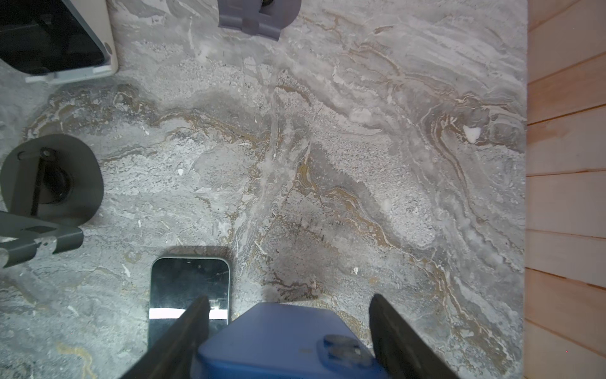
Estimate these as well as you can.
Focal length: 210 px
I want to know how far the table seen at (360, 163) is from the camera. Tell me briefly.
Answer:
It's roughly 8.8 in from the lens.
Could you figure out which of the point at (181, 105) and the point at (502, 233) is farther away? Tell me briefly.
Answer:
My answer is the point at (502, 233).
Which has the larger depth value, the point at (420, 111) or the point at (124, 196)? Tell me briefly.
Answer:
The point at (420, 111).
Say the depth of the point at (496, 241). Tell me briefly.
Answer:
Close to 9.4 in.
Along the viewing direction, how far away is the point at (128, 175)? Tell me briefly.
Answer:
Approximately 7.9 in.
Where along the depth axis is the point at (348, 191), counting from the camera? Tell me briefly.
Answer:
Roughly 8.8 in from the viewpoint.
